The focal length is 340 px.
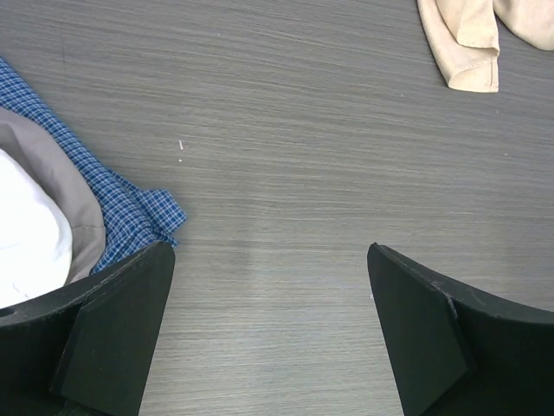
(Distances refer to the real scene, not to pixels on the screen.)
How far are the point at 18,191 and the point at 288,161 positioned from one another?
25.8 centimetres

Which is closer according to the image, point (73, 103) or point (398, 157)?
point (73, 103)

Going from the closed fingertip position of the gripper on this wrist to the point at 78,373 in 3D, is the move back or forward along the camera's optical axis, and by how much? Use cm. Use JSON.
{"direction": "back", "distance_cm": 7.2}

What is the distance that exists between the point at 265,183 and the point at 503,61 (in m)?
0.42

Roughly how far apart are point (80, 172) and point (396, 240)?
34.9cm

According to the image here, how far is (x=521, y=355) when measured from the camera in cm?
5.9

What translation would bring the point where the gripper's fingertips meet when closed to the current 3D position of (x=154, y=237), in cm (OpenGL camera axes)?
(-10.8, -0.6, -15.6)

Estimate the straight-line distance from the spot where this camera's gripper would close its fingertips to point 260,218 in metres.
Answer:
0.23

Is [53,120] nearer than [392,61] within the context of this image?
Yes

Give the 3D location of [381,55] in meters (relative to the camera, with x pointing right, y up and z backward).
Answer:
(0.139, 0.207, -0.453)

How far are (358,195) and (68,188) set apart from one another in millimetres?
302

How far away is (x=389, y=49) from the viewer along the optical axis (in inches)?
17.98

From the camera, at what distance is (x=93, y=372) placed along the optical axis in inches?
3.31

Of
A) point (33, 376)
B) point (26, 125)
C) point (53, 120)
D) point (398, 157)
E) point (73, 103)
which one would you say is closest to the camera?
point (33, 376)

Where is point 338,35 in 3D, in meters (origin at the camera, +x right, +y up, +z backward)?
(0.079, 0.227, -0.442)

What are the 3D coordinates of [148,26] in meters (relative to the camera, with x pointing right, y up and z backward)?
(-0.148, 0.210, -0.386)

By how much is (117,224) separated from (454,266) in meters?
0.39

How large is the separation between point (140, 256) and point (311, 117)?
333 mm

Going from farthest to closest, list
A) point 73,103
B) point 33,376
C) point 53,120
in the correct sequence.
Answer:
point 73,103
point 53,120
point 33,376

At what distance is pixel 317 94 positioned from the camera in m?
0.42

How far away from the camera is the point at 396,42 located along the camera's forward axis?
1.515 ft

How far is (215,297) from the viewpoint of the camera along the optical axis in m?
0.35

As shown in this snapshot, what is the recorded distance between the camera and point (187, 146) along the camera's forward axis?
1.226 ft

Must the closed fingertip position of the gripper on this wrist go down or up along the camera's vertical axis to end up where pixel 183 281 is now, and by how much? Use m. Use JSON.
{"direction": "down", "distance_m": 0.055}

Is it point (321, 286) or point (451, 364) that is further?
point (321, 286)

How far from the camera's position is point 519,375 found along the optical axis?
6.0 cm

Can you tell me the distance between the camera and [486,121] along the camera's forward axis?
47.5 centimetres
